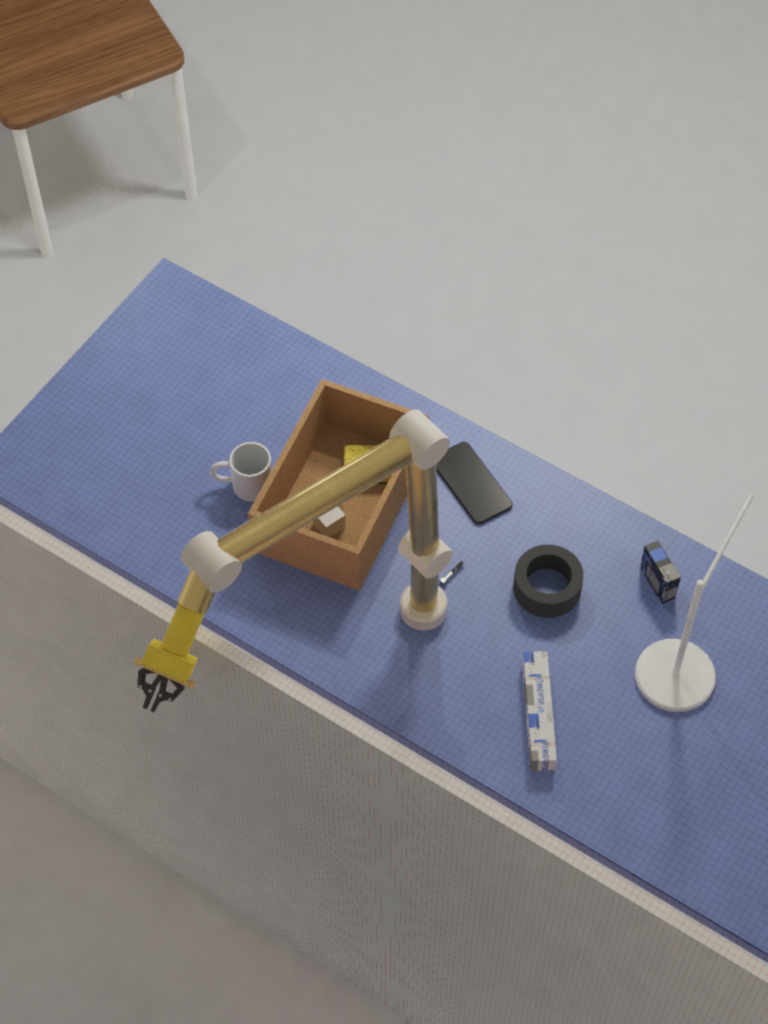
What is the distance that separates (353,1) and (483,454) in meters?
2.089

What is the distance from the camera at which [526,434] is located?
4.302 m

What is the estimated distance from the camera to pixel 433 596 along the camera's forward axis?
10.281ft

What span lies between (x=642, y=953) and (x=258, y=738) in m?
0.662

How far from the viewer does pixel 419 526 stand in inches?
115.47

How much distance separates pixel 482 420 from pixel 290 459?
113.2cm

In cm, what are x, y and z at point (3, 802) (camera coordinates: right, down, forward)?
(-75.9, 58.0, 382.9)

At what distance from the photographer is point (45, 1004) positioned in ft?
11.842

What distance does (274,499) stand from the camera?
3.253 meters

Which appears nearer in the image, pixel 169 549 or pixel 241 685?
pixel 241 685

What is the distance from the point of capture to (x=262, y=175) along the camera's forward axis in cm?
471.5

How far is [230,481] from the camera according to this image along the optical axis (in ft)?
10.904

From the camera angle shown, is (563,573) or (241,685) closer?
(241,685)

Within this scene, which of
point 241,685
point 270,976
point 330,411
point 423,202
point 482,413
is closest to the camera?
point 241,685

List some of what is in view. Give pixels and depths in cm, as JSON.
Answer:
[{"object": "box", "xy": [539, 711], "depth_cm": 306.7}]

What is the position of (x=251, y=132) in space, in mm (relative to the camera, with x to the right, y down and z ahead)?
(-331, -948, 4791)

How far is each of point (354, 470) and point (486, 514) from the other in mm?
621

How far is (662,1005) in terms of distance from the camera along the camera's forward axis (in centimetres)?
276.6
